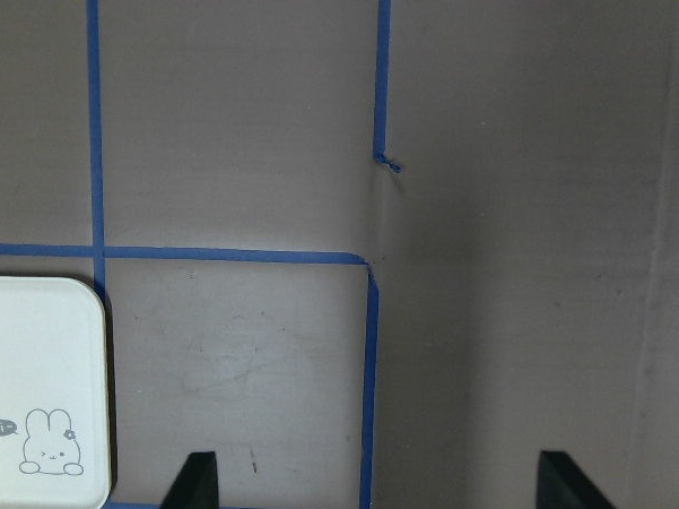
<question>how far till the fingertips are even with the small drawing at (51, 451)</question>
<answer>Roughly 0.303 meters.</answer>
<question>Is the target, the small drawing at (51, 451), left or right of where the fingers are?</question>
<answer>Left.</answer>
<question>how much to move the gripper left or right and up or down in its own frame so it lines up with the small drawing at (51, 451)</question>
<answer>Left: 0.281 meters, then down: 0.141 meters.</answer>
